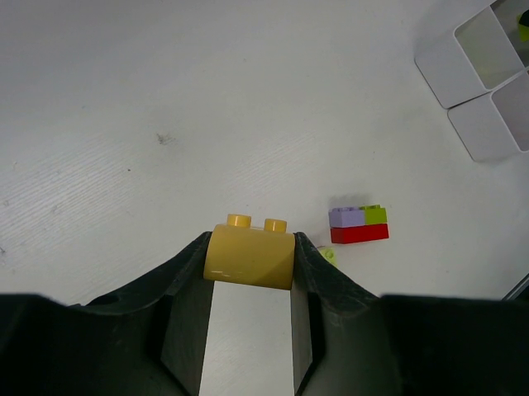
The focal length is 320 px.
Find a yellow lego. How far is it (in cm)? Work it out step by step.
Pixel: (246, 255)
Opposite edges: (208, 245), (293, 256)
Size in pixels = sqrt((293 - 208)**2 + (256 - 245)**2) = 86 px
Real size ~ 3.2 cm
Depth = focal length * real size / size in pixels = 320 * 3.2 / 86 = 11.9 cm
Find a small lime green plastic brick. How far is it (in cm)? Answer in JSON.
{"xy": [375, 214], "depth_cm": 39.5}
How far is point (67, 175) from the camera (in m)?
0.33
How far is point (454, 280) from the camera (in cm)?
45.9
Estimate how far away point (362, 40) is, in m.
0.45
